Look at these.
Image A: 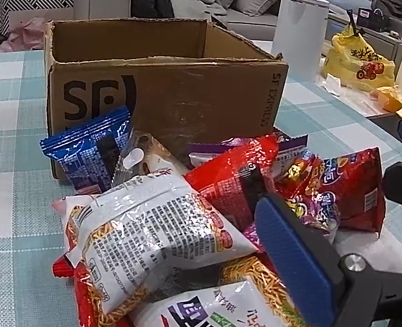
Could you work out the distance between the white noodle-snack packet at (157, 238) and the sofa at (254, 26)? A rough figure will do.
181cm.
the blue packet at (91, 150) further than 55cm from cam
Nope.
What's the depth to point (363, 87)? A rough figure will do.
95cm.
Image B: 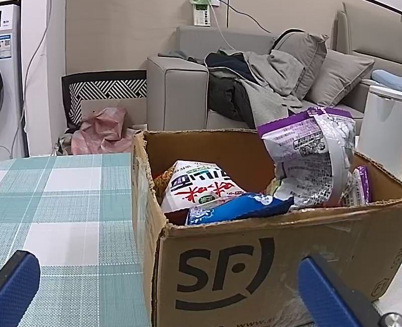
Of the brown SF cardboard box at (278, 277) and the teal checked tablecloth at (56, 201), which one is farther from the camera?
The teal checked tablecloth.
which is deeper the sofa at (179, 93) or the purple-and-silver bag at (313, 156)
The sofa.
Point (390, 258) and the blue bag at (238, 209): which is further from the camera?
Point (390, 258).
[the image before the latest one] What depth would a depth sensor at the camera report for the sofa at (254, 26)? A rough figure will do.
172cm.
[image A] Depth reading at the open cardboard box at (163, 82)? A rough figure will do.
25cm.
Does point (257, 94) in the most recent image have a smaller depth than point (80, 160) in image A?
Nope.
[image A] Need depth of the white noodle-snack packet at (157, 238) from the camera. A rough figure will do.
15cm.
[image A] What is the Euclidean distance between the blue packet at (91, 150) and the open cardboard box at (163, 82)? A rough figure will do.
8cm.
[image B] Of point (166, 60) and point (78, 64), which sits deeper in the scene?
Point (78, 64).
